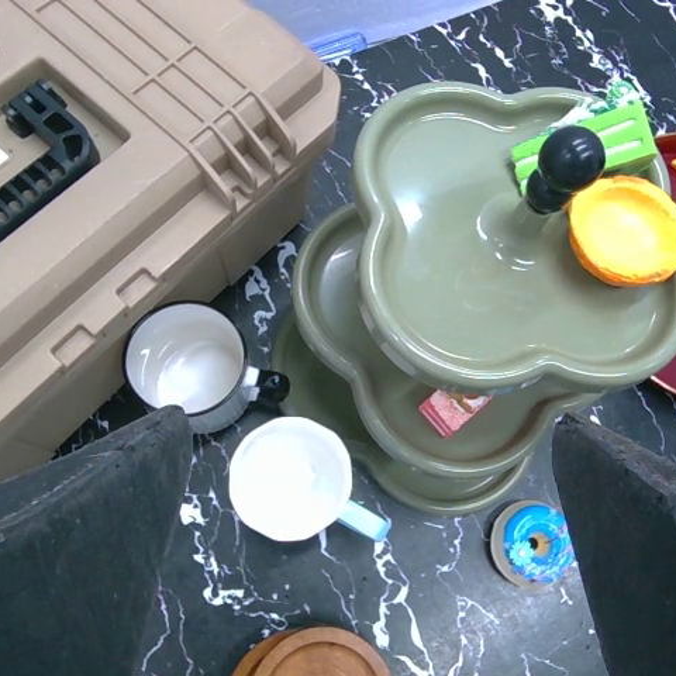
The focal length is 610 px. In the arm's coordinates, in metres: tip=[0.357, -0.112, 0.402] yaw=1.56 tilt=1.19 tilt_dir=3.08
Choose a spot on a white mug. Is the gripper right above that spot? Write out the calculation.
White mug: pixel (288, 465)
Where the gripper would land: (317, 494)
Error right in the picture ~ -0.020 m
Error up in the picture ~ 0.019 m
Picture right, in the arm's axes = (cos(yaw), sin(yaw)) = (cos(1.56), sin(1.56)) = (0.011, 1.000)
Picture up, in the arm's axes = (-sin(yaw), cos(yaw)) = (-1.000, 0.011)
Move = error right * picture right + error up * picture up = -0.020 * (0.011, 1.000) + 0.019 * (-1.000, 0.011) = (-0.019, -0.020) m
Target = tip + move = (0.357, -0.112) + (-0.019, -0.020) = (0.338, -0.132) m
Length of the move = sqrt((-0.019)**2 + (-0.020)**2) = 0.028 m
Lined up (within 0.02 m)? 0.028 >= 0.02, so no
